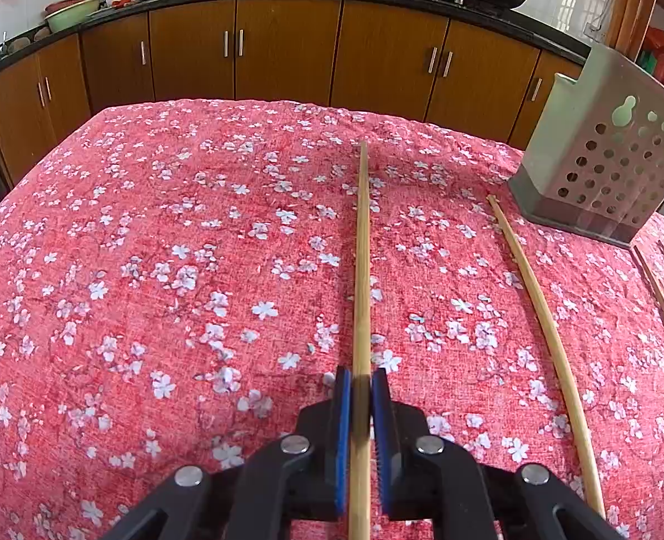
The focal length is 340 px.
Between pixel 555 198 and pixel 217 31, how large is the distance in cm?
129.7

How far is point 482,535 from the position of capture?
0.04 meters

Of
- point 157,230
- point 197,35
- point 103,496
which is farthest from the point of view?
point 197,35

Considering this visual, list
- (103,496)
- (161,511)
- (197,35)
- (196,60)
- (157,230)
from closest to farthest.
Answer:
(161,511) < (103,496) < (157,230) < (197,35) < (196,60)

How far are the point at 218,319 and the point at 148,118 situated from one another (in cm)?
26.0

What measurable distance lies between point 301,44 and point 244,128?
3.441 ft

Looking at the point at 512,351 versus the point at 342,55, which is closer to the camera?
the point at 512,351

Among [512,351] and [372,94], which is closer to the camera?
[512,351]

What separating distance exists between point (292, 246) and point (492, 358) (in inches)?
4.42

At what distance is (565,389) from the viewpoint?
0.12 meters

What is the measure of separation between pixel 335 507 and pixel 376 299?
0.344 feet

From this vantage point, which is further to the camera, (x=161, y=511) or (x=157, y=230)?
(x=157, y=230)

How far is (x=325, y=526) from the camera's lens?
8.9cm

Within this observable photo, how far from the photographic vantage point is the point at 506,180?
25.3cm

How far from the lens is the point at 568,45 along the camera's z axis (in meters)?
1.23

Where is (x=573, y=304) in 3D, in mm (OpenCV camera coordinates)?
(144, 18, 167)

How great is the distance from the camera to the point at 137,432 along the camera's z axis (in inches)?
4.04

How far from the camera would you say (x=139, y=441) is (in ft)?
0.33

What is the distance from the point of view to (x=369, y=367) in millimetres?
127

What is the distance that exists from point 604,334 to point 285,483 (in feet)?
0.64

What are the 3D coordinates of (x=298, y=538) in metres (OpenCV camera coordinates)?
(-0.013, 0.086, 0.085)

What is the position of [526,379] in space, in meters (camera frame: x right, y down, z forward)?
(0.088, 0.049, 0.132)

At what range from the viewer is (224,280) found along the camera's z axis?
155 mm
